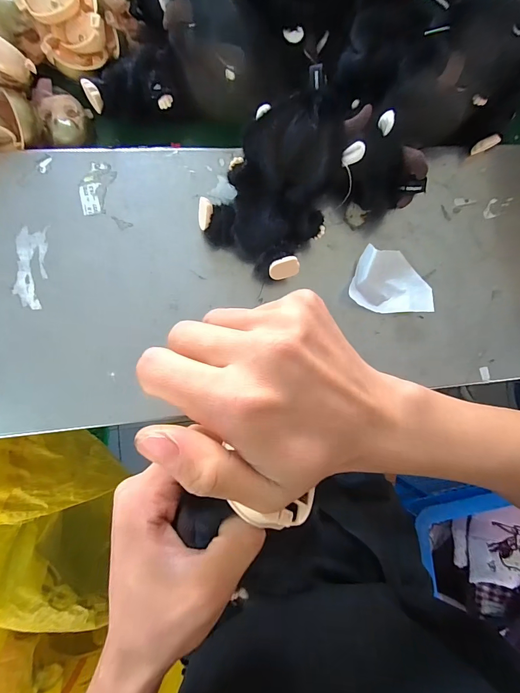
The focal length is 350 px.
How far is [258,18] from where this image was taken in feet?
0.97

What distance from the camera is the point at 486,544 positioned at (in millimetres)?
582

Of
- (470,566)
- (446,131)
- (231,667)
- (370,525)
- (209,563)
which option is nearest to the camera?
(209,563)

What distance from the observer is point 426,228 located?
345mm

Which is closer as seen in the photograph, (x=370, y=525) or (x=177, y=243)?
(x=177, y=243)

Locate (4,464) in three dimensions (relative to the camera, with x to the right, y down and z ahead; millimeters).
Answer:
(-294, 136, 404)

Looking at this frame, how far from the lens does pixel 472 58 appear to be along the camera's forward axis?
28.2 centimetres

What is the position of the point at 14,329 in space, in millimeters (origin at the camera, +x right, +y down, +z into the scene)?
(-204, -14, 292)

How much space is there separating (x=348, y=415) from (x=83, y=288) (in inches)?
9.82

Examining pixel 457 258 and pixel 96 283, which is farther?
pixel 457 258

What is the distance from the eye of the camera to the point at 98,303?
30.0 cm

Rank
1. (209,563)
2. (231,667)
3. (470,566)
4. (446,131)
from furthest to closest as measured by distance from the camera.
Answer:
(470,566), (446,131), (231,667), (209,563)

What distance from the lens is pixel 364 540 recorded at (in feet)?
1.24

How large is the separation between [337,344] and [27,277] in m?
0.27

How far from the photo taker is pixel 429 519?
52.7cm

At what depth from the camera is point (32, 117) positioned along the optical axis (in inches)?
11.82

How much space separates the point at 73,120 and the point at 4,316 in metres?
0.19

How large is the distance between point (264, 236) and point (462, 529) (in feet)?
2.16

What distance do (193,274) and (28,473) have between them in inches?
12.92

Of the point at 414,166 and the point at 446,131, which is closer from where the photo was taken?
the point at 414,166

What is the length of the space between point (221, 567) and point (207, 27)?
0.38 m

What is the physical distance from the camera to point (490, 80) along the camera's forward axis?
0.30 meters

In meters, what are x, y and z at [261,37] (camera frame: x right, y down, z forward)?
(0.002, -0.266, 0.302)
